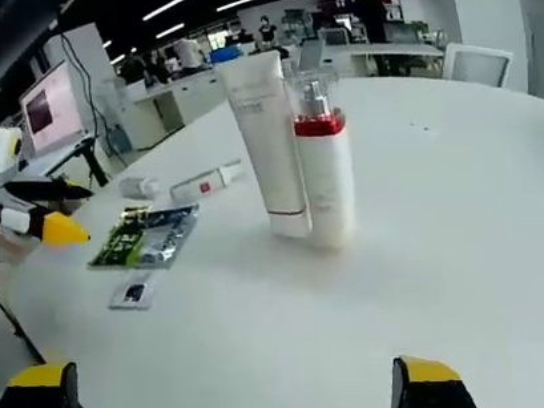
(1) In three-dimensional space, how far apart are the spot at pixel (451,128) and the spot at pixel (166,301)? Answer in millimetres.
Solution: 575mm
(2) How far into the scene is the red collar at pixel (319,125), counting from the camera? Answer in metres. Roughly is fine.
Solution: 0.21m
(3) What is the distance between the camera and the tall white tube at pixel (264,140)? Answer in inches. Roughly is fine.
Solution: 10in
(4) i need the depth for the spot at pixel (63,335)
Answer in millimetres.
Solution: 239mm
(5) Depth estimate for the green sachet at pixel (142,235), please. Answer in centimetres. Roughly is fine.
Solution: 37cm
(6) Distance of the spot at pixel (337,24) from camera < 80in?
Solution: no
